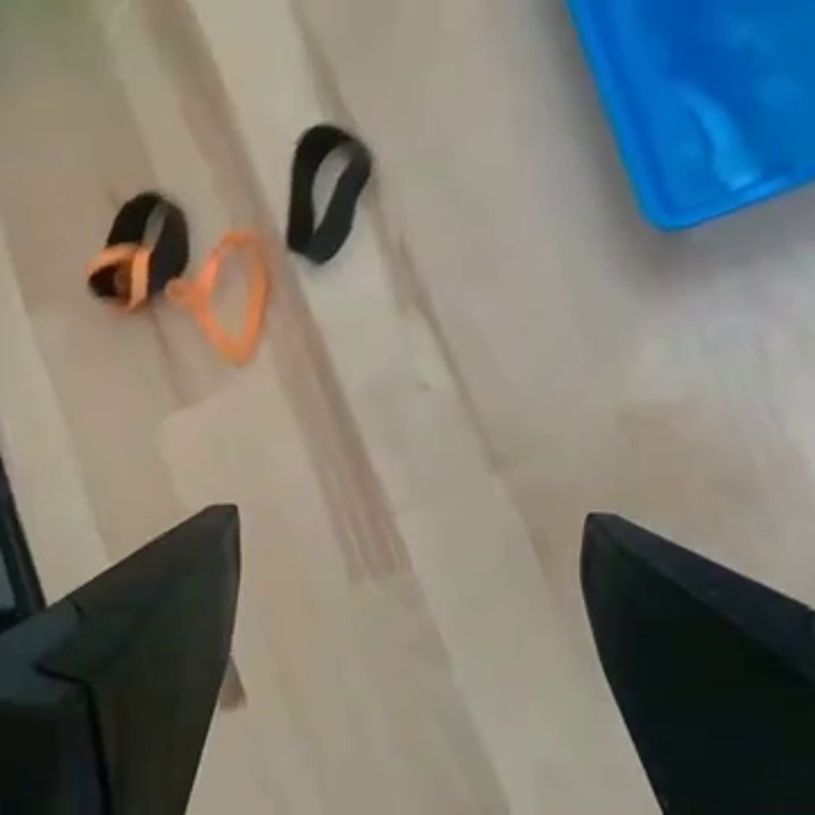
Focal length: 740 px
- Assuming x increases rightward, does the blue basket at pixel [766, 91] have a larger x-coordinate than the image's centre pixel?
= yes
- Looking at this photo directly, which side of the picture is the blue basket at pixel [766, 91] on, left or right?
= right
